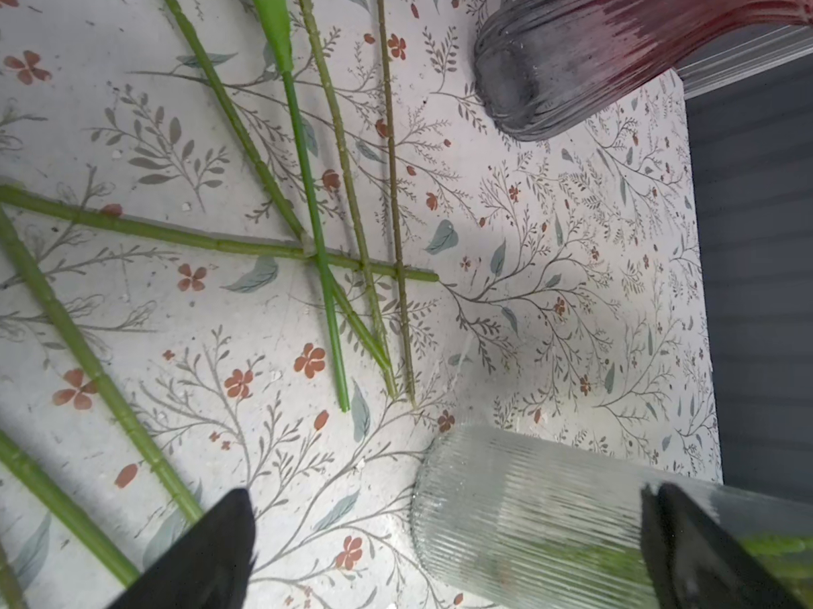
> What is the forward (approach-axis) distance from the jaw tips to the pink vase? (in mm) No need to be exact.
Approximately 252 mm
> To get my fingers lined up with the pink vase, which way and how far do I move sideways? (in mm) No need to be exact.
123 mm right
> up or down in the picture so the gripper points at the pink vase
Up
